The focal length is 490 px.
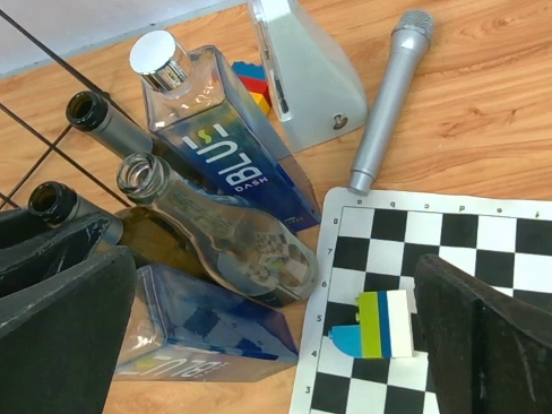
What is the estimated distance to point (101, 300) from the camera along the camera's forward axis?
12.4 cm

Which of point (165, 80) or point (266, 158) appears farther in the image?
point (266, 158)

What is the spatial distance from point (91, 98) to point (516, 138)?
0.433m

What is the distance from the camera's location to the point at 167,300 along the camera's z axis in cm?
29.8

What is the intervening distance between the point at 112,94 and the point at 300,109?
0.345 metres

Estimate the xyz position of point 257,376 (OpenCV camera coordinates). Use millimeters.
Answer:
(-18, 170, 491)

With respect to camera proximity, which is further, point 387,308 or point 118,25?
point 118,25

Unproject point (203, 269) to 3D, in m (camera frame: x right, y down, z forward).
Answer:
(-0.059, 0.051, 0.400)

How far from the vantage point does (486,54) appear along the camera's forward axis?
0.565 meters

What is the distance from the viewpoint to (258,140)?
1.255ft

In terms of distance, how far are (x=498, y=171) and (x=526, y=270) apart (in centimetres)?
11.1

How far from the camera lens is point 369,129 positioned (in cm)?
55.3

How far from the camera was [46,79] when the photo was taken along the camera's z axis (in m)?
0.799

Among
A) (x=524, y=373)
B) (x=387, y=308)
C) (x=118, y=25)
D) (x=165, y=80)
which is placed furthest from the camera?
(x=118, y=25)

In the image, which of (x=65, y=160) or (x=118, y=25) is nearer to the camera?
(x=65, y=160)

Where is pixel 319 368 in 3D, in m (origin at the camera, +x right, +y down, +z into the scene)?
(0.046, 0.169, 0.510)

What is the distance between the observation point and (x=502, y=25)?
1.874 ft

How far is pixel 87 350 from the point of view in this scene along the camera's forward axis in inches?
4.60

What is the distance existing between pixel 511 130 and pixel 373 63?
188mm

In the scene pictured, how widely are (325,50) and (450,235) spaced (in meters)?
0.234

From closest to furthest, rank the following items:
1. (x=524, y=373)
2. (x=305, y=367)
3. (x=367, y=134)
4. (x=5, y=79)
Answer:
1. (x=524, y=373)
2. (x=305, y=367)
3. (x=367, y=134)
4. (x=5, y=79)

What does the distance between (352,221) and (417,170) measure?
0.094m

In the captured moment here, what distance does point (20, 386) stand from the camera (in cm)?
9.0
